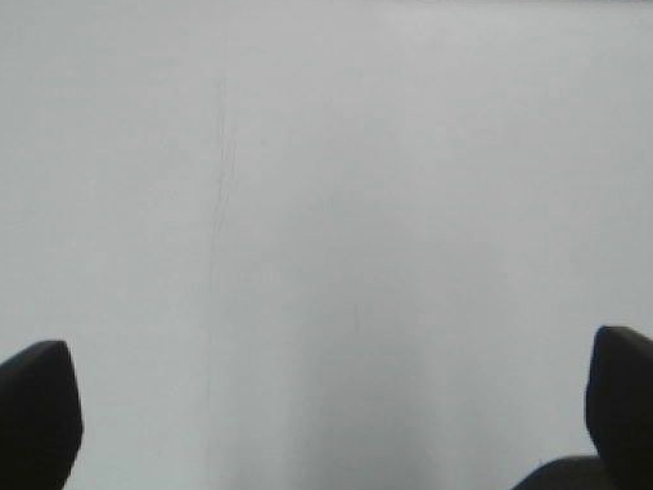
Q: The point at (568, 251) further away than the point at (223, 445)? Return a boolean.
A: True
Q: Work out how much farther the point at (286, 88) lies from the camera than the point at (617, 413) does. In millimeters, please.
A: 295 millimetres
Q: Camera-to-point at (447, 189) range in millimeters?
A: 377 millimetres
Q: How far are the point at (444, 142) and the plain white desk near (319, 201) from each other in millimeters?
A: 88 millimetres
